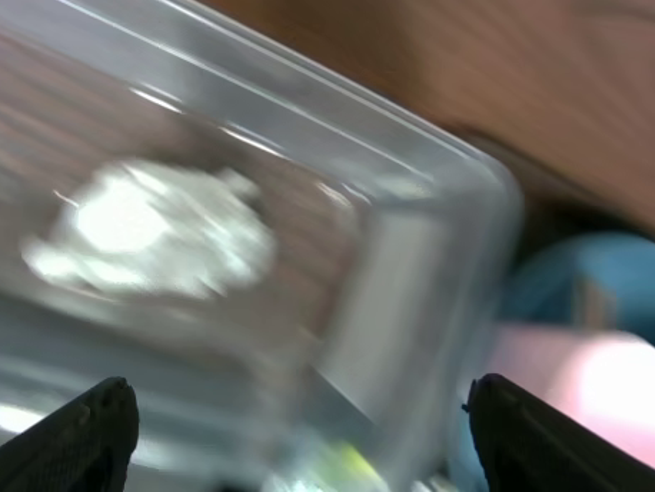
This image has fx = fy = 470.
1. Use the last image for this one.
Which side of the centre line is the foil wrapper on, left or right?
left
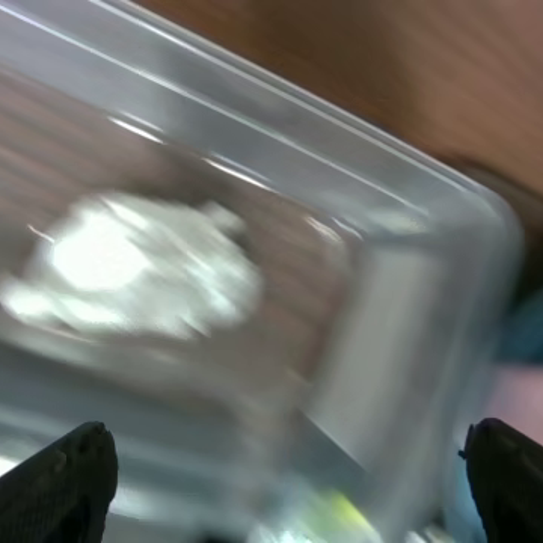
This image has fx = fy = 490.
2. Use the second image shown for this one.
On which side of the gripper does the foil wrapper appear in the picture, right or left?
left
